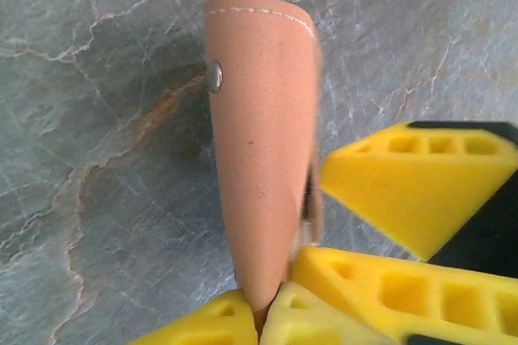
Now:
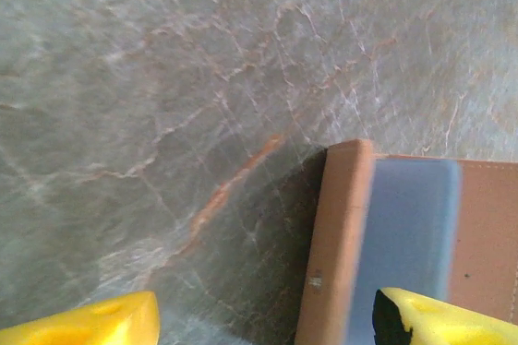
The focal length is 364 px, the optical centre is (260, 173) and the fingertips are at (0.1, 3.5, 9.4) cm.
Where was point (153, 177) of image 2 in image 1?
[89, 67]
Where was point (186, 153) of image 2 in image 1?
[128, 46]
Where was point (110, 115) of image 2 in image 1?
out of view
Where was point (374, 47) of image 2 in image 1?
out of view
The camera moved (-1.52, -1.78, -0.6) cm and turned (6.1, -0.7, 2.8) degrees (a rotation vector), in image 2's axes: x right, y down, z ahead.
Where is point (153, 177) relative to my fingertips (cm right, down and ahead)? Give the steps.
In image 1: (89, 67)
Lens distortion: small
With the camera's turn undone = (89, 67) rotated by (-6.1, 0.7, -2.8) degrees = (94, 116)
Parallax in y = 116 - 177 = -61 px
Pixels from centre = 116 - 173 = -57 px
Depth = (focal length * move down - pixels from centre * move ahead) / parallax = (364 * (-1.78) - (-57) * (-0.6)) / (-61) = (-647.92 - 34.2) / (-61) = -682.12 / (-61) = 11.2 cm
Right of the camera = (x - centre x) * depth / focal length = (153 - 260) * 11.2 / 364 = -3.3 cm
Down from the camera = (y - centre y) * depth / focal length = (177 - 173) * 11.2 / 364 = 0.1 cm
From the fingertips = (right, down, depth) - fingertips = (-3.3, 0.1, 11.2) - (0.1, 3.5, 9.4) = (-3.4, -3.4, 1.8) cm
Between the fingers? no
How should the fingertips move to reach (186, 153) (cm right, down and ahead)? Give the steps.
In image 1: (128, 46)
Lens distortion: small
With the camera's turn undone = (128, 46) rotated by (-6.1, 0.7, -2.8) degrees = (132, 95)
Parallax in y = 95 - 153 = -58 px
Pixels from centre = 95 - 173 = -78 px
Depth = (focal length * move down - pixels from centre * move ahead) / parallax = (364 * (-1.78) - (-78) * (-0.6)) / (-58) = (-647.92 - 46.8) / (-58) = -694.72 / (-58) = 12.0 cm
Right of the camera = (x - centre x) * depth / focal length = (186 - 260) * 12.0 / 364 = -2.4 cm
Down from the camera = (y - centre y) * depth / focal length = (153 - 173) * 12.0 / 364 = -0.7 cm
From the fingertips = (right, down, depth) - fingertips = (-2.4, -0.7, 12.0) - (0.1, 3.5, 9.4) = (-2.5, -4.2, 2.6) cm
Between the fingers? no
